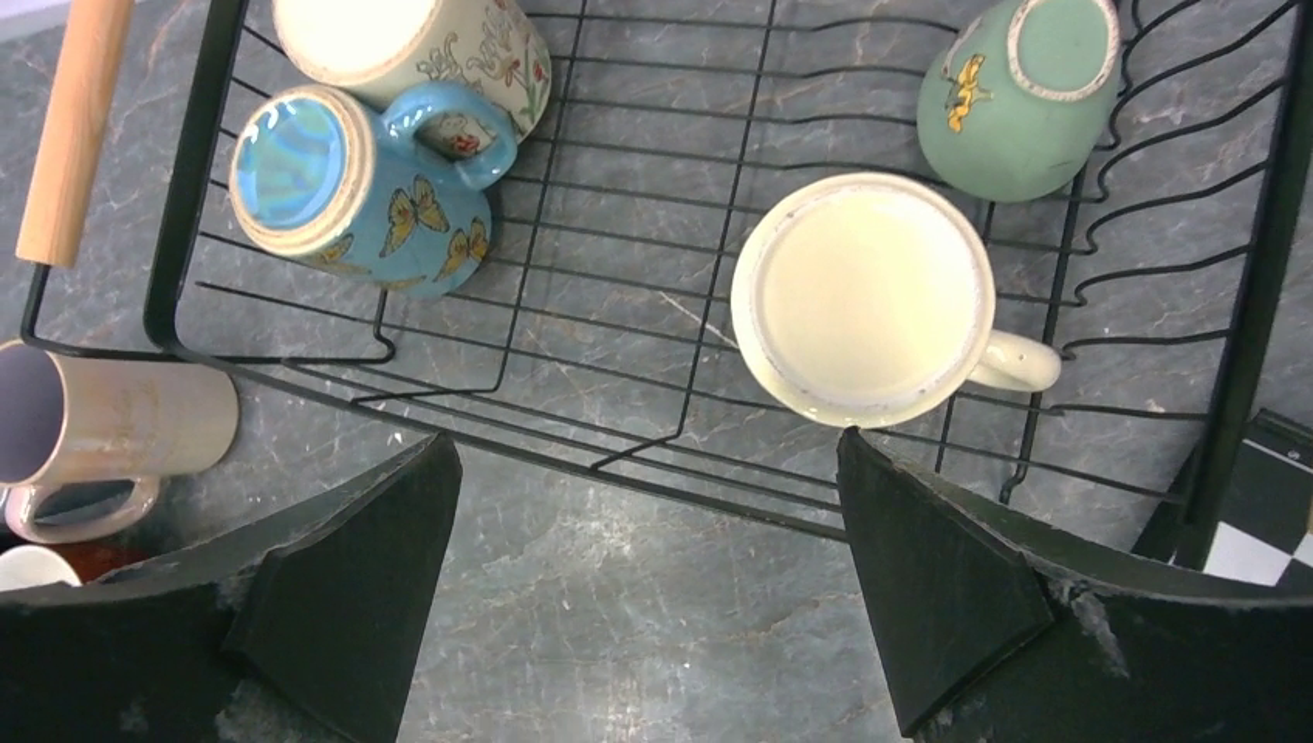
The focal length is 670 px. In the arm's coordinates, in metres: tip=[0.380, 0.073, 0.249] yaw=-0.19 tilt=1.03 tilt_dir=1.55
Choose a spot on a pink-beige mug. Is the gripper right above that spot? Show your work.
Pink-beige mug: pixel (107, 418)
Going straight down, the gripper lands at: (769, 452)
Offset right in the picture ≈ -0.377 m
Offset up in the picture ≈ 0.020 m
Picture right, in the arm's axes = (cos(yaw), sin(yaw)) = (cos(-0.19), sin(-0.19)) = (0.982, -0.189)
Picture up, in the arm's axes = (-sin(yaw), cos(yaw)) = (0.189, 0.982)
Move = offset right × picture right + offset up × picture up = -0.377 × (0.982, -0.189) + 0.020 × (0.189, 0.982) = (-0.366, 0.091) m
New position = tip + move = (0.380, 0.073) + (-0.366, 0.091) = (0.014, 0.164) m
Distance to move = √((-0.366)² + 0.091²) = 0.377 m
Lined up (within 0.02 m)? 0.377 ≥ 0.02, so no
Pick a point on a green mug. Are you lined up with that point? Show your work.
Green mug: pixel (1019, 89)
Going straight down, the gripper lands at: (769, 452)
Offset right in the picture ≈ 0.116 m
Offset up in the picture ≈ 0.148 m
Picture right, in the arm's axes = (cos(yaw), sin(yaw)) = (cos(-0.19), sin(-0.19)) = (0.982, -0.189)
Picture up, in the arm's axes = (-sin(yaw), cos(yaw)) = (0.189, 0.982)
Move = offset right × picture right + offset up × picture up = 0.116 × (0.982, -0.189) + 0.148 × (0.189, 0.982) = (0.142, 0.123) m
New position = tip + move = (0.380, 0.073) + (0.142, 0.123) = (0.522, 0.196) m
Distance to move = √(0.142² + 0.123²) = 0.188 m
Lined up (within 0.02 m)? 0.188 ≥ 0.02, so no
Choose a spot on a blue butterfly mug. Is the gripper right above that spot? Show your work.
Blue butterfly mug: pixel (353, 202)
Going straight down, the gripper lands at: (769, 452)
Offset right in the picture ≈ -0.171 m
Offset up in the picture ≈ 0.114 m
Picture right, in the arm's axes = (cos(yaw), sin(yaw)) = (cos(-0.19), sin(-0.19)) = (0.982, -0.189)
Picture up, in the arm's axes = (-sin(yaw), cos(yaw)) = (0.189, 0.982)
Move = offset right × picture right + offset up × picture up = -0.171 × (0.982, -0.189) + 0.114 × (0.189, 0.982) = (-0.146, 0.144) m
New position = tip + move = (0.380, 0.073) + (-0.146, 0.144) = (0.234, 0.217) m
Distance to move = √((-0.146)² + 0.144²) = 0.205 m
Lined up (within 0.02 m)? 0.205 ≥ 0.02, so no
